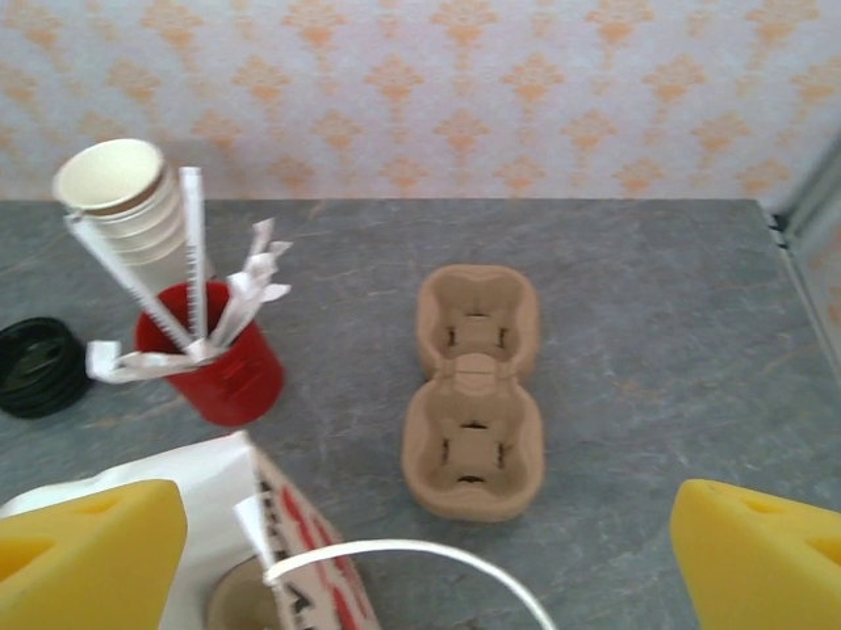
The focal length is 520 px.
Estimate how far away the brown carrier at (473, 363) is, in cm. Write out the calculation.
Physical size: about 21.7 cm
Edge pixels: (473, 265), (473, 520)
Size in the image = 520 - 265 = 255 px
Depth = focal length * physical size / size in the image = 520 * 21.7 / 255 = 44.3 cm
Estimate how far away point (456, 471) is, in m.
0.417
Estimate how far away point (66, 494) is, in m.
0.210
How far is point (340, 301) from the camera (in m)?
0.576
